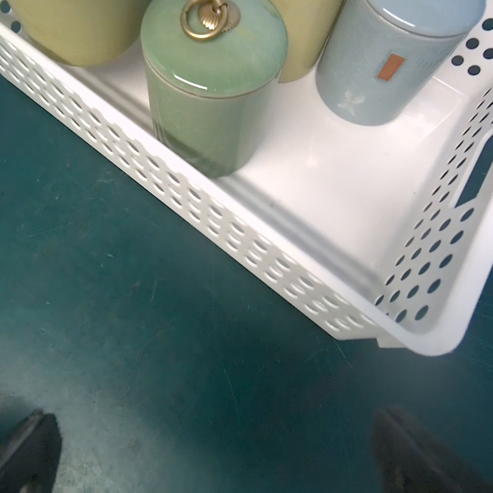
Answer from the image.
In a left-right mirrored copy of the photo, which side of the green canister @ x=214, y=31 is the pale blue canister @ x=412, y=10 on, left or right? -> left
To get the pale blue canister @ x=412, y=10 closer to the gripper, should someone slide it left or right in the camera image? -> left
